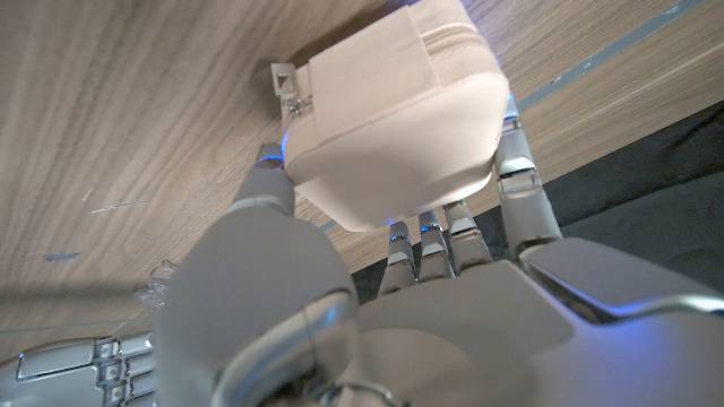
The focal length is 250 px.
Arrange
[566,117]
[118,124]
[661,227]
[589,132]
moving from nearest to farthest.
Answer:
1. [118,124]
2. [566,117]
3. [589,132]
4. [661,227]

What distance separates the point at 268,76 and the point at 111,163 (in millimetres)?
117

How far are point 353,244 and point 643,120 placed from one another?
415mm

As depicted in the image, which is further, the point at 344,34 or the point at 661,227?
the point at 661,227

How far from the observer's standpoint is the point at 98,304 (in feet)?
1.142

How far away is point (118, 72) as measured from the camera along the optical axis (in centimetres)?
11.9

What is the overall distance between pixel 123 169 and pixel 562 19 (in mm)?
299

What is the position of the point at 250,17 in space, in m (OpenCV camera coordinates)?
(-0.051, -0.083, 0.114)

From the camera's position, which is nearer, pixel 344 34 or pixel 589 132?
pixel 344 34

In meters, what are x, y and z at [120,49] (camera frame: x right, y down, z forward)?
(-0.108, -0.068, 0.112)

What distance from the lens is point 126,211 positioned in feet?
0.664

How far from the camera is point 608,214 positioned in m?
0.444

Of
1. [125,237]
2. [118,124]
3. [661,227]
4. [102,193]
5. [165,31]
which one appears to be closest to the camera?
[165,31]

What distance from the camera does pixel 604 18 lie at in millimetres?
168

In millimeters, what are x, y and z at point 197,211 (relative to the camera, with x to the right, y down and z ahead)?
(-151, -3, 229)

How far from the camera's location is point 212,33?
0.116 metres

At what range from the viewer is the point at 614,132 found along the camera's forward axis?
1.073ft

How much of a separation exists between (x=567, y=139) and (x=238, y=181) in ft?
1.223

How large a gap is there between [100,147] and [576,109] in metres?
0.390

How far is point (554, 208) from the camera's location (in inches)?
18.93

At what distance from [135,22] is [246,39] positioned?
0.042 m

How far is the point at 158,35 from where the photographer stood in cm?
11.1

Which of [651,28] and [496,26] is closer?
[496,26]
